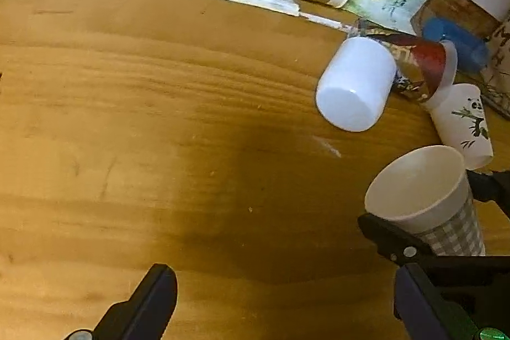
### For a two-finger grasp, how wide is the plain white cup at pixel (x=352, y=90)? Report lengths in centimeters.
approximately 6.2 cm

